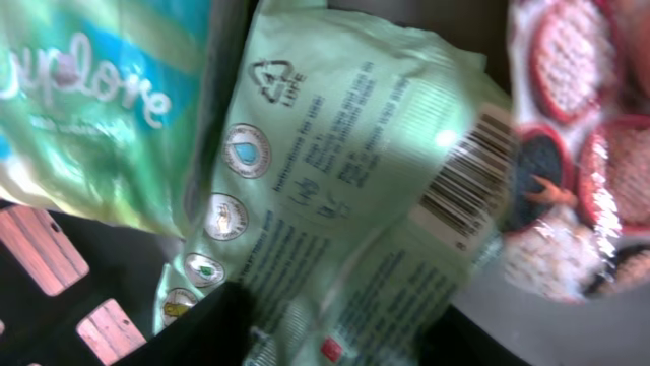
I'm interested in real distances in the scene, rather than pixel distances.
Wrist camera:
[INFO] the spot at pixel (221, 83) → the spot at pixel (191, 249) length: 4.2 cm
[INFO] the spot at pixel (313, 83) → the spot at pixel (18, 293) length: 8.8 cm
[INFO] the spot at pixel (21, 250) → the spot at pixel (156, 199) length: 4.4 cm
[INFO] the spot at pixel (191, 249) distance to camera: 8.4 cm
[INFO] camera depth of the spot at pixel (313, 83): 6.9 cm
